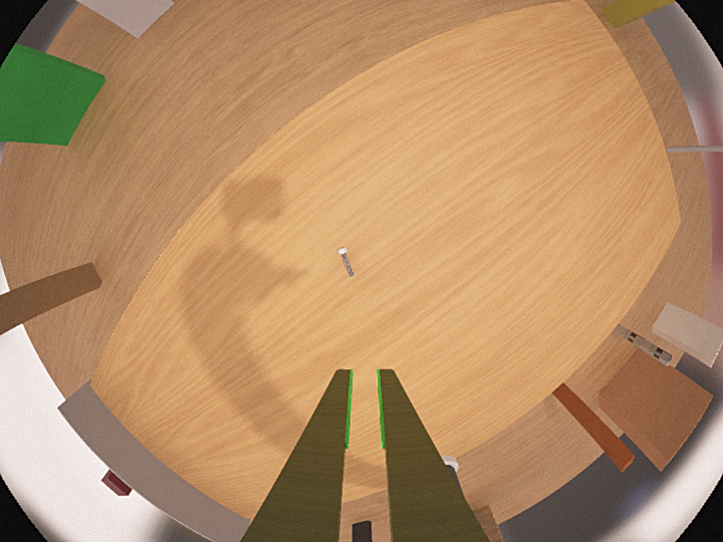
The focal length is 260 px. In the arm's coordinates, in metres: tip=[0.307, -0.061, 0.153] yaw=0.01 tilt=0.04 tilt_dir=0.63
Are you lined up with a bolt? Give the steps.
Bolt: at (345, 260)
Spot straight below the gripper: (359, 270)
Offset right in the image ≈ -0.016 m
Offset up in the image ≈ 0.014 m
Image right, in the arm's axes = (cos(yaw), sin(yaw)) = (cos(0.01), sin(0.01)) = (1.000, 0.010)
Image up, in the arm's axes = (-sin(yaw), cos(yaw)) = (-0.010, 1.000)
Move = offset right * image right + offset up * image up = -0.016 * (1.000, 0.010) + 0.014 * (-0.010, 1.000) = (-0.016, 0.014) m
Goal = tip + move = (0.307, -0.061) + (-0.016, 0.014) = (0.291, -0.047) m
Distance to move = sqrt((-0.016)^2 + 0.014^2) = 0.021 m
Lined up (within 0.02 m)? 0.021 >= 0.02, so no
